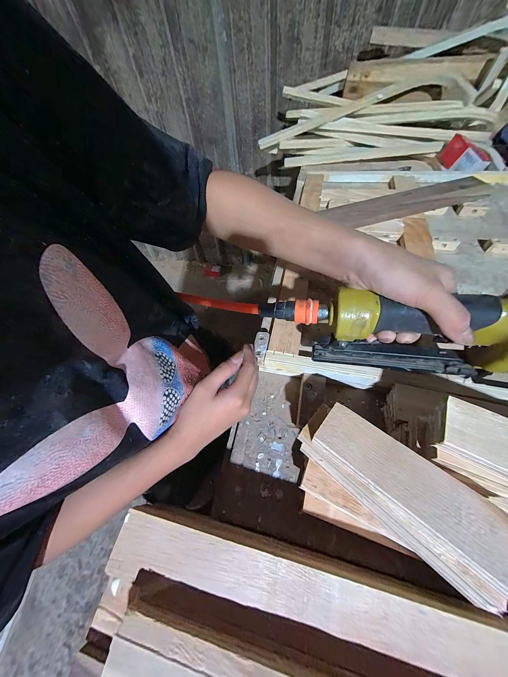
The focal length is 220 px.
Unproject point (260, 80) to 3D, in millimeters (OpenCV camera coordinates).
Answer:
(27, -1071, 893)

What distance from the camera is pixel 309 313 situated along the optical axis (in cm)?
22.0

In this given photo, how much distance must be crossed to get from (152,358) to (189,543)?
0.615 ft

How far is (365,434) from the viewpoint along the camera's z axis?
22.7 cm

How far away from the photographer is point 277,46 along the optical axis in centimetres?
81.3

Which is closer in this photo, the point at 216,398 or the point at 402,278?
the point at 402,278

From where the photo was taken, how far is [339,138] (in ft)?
2.520

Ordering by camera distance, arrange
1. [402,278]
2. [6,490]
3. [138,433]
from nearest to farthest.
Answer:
[6,490], [402,278], [138,433]

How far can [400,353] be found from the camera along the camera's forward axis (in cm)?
26.2

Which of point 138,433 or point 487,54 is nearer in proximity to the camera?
point 138,433

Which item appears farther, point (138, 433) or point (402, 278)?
point (138, 433)

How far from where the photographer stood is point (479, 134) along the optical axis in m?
0.656

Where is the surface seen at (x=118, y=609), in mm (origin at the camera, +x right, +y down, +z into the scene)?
(-129, 258, 205)

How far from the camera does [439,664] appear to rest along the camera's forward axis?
0.171 meters

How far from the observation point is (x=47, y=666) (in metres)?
0.687

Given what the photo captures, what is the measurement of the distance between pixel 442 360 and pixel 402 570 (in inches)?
9.34

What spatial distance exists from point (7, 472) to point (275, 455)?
267mm

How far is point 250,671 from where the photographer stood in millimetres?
160

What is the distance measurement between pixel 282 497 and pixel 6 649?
4.057 feet

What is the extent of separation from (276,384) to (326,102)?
103.8cm

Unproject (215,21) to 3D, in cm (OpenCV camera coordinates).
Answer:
(-13.9, -114.5, 77.8)

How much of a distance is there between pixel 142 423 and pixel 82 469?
0.175ft

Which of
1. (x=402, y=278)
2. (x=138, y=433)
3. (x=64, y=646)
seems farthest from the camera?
(x=64, y=646)
